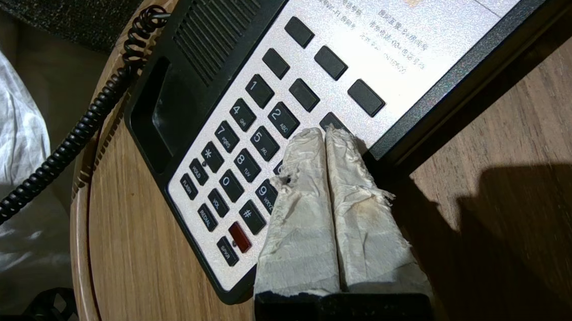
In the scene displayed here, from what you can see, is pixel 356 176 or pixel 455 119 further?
pixel 455 119

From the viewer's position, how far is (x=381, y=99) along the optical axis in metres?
0.127

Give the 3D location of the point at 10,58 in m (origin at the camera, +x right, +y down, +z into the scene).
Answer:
(-0.323, -0.120, 0.383)

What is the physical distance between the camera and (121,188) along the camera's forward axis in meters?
0.281

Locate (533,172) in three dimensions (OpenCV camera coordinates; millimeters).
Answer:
(105, 5, 133)

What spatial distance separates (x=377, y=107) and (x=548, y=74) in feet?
0.247

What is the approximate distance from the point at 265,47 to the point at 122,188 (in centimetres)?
19.6

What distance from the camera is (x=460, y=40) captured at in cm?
11.3

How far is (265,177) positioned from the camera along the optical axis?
0.520 feet

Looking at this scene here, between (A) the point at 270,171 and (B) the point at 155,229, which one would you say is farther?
(B) the point at 155,229

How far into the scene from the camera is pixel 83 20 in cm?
39.9

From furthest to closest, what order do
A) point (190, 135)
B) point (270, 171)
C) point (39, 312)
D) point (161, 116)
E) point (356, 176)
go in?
point (39, 312) > point (161, 116) > point (190, 135) > point (270, 171) > point (356, 176)

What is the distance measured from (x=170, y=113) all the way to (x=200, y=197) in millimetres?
68

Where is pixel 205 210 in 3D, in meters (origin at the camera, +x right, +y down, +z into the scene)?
(-0.045, 0.028, 0.183)

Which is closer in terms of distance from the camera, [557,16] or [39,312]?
[557,16]

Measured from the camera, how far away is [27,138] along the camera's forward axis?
1.368 ft

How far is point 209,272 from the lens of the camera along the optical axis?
7.22 inches

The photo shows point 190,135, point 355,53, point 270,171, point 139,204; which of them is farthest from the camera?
point 139,204

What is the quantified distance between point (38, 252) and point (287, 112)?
565 mm

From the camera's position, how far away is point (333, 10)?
0.138 m

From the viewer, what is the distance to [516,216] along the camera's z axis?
13.6 centimetres

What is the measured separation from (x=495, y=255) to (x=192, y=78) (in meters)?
0.179

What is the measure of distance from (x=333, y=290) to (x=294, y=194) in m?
0.030
